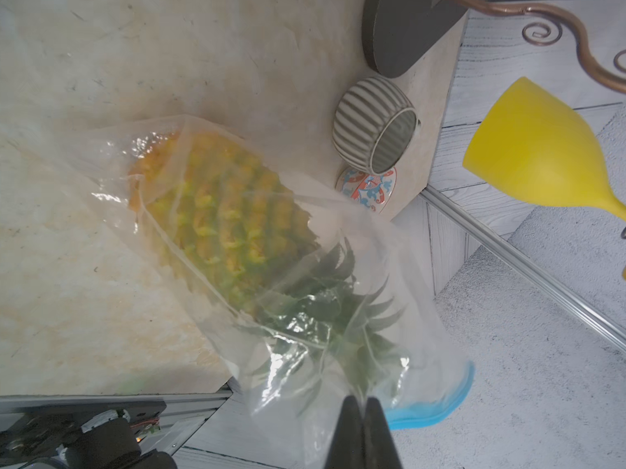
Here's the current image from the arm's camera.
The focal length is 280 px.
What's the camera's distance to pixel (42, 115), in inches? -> It's 7.8 inches away.
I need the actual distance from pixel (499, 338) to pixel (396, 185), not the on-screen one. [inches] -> approx 17.3 inches
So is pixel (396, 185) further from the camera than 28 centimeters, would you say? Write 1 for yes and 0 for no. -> 1
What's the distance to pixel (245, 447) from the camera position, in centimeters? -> Around 66.5 centimeters.
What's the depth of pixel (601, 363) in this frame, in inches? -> 21.3 inches or so.
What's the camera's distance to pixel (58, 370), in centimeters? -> Pixel (58, 370) sits about 31.9 centimeters away.
